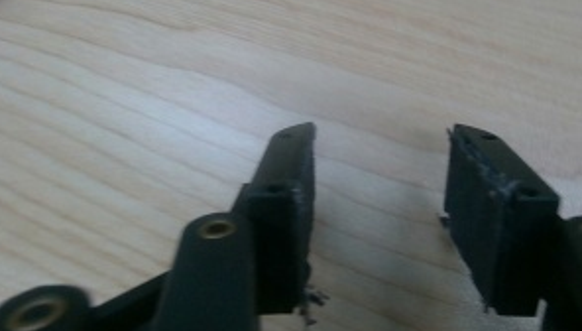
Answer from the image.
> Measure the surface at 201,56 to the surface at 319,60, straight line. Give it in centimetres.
3.9
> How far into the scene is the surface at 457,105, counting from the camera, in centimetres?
12.6
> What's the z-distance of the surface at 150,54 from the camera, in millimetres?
145
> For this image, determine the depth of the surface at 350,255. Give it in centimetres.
11.1
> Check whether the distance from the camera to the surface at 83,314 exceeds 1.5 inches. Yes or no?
Yes
